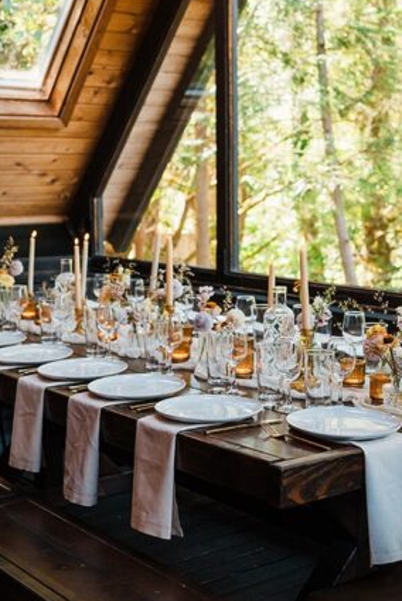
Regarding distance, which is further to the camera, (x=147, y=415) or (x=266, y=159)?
(x=266, y=159)

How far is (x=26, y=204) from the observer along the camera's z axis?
20.6ft

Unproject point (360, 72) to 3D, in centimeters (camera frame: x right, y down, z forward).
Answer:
(77, -111, 473)

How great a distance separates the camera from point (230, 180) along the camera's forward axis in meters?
5.60

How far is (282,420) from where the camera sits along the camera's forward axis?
8.10ft

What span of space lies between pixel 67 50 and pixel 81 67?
13 cm

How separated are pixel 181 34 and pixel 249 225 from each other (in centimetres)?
127

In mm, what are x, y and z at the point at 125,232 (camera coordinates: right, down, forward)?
(-498, -450, 6469)

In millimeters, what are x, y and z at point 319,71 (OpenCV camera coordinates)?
(607, -1179, 5002)

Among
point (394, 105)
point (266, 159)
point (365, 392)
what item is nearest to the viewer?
point (365, 392)

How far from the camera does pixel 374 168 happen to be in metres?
4.69

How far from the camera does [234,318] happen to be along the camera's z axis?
9.84ft

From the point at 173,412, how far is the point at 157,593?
0.45 m

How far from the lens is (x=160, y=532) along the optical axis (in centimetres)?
239

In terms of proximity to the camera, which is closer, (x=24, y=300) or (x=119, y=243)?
(x=24, y=300)

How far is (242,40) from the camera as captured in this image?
5483 millimetres

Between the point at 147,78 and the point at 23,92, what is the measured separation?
2.47 ft

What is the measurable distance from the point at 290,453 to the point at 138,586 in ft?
1.51

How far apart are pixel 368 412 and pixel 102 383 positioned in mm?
752

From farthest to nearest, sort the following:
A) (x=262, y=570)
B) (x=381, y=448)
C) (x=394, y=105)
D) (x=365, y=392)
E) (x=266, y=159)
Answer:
1. (x=266, y=159)
2. (x=394, y=105)
3. (x=262, y=570)
4. (x=365, y=392)
5. (x=381, y=448)

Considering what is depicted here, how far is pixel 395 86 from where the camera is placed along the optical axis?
4528mm

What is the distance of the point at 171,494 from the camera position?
7.80 ft

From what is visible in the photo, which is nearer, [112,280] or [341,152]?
[112,280]
